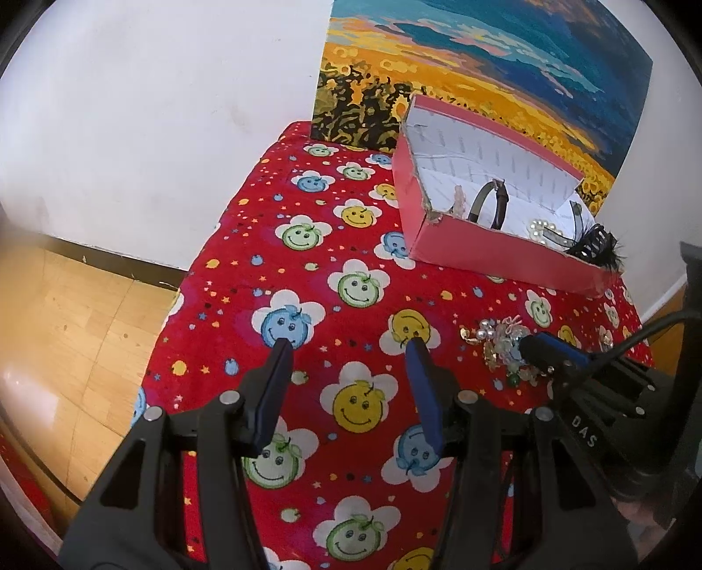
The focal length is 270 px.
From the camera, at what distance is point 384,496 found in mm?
100

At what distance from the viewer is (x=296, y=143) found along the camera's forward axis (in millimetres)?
292

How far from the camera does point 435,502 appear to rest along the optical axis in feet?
0.321

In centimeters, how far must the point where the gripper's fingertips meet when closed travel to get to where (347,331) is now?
2.3

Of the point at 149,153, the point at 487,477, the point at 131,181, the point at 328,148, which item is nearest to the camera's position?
the point at 487,477

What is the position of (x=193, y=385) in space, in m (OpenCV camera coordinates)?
(-0.081, 0.056, 0.117)

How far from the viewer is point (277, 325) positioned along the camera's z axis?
0.148 meters

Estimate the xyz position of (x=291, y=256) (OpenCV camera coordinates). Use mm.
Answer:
(-38, -16, 179)

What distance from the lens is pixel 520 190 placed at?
0.304 metres

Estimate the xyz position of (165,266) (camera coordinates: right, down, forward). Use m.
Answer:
(-0.520, -0.038, 0.643)

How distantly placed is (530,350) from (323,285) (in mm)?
152

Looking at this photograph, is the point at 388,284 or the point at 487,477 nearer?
the point at 487,477

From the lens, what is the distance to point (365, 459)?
4.39 inches

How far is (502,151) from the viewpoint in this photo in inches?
10.34

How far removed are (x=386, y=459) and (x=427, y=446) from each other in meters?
0.024

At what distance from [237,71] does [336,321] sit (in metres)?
0.378

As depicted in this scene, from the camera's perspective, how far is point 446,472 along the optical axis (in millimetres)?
109

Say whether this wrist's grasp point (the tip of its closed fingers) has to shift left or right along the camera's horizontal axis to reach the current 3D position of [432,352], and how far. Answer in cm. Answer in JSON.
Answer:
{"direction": "right", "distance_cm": 5.2}

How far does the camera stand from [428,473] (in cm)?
10.9

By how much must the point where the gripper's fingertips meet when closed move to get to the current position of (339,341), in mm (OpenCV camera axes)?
(-4, 0, 18)

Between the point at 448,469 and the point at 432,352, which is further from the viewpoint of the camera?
the point at 432,352

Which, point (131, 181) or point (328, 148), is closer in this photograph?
point (328, 148)

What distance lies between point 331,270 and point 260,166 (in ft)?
0.496

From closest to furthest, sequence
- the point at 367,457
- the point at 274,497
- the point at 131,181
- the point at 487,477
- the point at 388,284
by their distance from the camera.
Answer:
the point at 487,477, the point at 274,497, the point at 367,457, the point at 388,284, the point at 131,181

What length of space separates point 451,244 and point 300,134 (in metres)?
0.247

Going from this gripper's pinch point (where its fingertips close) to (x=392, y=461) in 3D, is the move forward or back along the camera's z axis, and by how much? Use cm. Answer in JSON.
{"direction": "back", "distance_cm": 1.8}

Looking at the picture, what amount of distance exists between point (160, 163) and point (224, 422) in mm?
534
